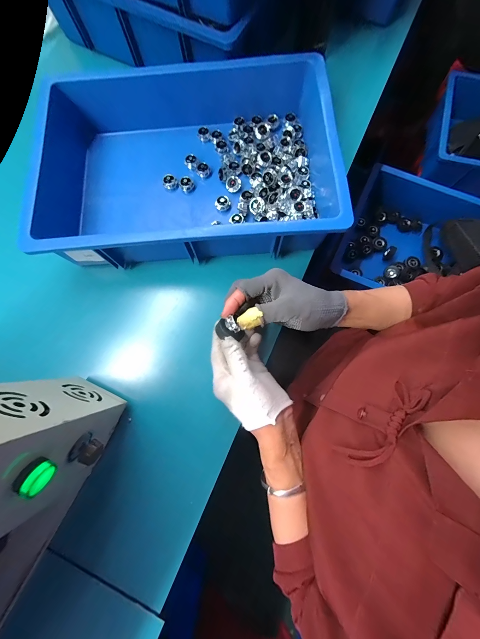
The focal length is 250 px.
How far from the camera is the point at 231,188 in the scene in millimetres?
427

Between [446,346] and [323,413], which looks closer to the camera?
[446,346]

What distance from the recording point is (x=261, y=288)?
1.057 ft

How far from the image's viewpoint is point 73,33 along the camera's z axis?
0.501m

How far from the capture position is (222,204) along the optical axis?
16.45 inches

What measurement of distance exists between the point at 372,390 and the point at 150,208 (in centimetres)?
44.8

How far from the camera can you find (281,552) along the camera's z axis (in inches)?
11.85

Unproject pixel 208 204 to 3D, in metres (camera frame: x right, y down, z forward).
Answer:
(-0.056, -0.203, 0.433)

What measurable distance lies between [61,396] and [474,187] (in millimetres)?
1030

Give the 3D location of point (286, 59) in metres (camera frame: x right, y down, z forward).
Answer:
(0.071, -0.401, 0.379)

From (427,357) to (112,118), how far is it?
2.014 feet

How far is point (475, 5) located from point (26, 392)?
1.201 meters

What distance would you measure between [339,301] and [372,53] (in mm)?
534

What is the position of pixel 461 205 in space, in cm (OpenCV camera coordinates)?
(51.3, -26.5, 57.3)

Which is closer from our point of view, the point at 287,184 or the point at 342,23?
the point at 287,184

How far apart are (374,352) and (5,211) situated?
0.646 metres

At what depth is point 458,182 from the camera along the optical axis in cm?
66.8

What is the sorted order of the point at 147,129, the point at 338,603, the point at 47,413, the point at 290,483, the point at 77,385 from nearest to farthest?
the point at 338,603, the point at 47,413, the point at 290,483, the point at 77,385, the point at 147,129

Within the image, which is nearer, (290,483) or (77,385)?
(290,483)

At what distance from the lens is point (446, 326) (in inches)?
9.20

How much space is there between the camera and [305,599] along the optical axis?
263 mm

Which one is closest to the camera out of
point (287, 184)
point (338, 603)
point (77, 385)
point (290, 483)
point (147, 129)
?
point (338, 603)

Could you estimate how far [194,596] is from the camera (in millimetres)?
924
